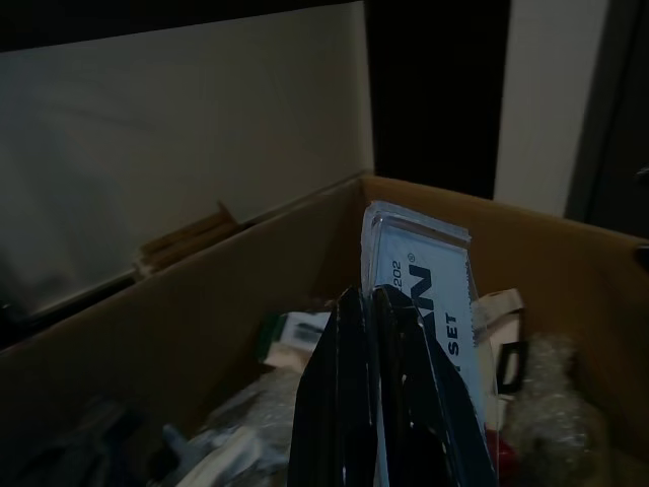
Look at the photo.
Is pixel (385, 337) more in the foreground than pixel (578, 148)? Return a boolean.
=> True
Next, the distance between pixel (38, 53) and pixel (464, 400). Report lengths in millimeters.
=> 1087
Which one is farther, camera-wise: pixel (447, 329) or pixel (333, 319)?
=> pixel (447, 329)
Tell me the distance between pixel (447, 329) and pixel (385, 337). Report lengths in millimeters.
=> 55
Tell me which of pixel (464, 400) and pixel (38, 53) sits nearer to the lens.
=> pixel (464, 400)
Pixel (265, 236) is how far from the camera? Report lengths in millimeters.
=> 330
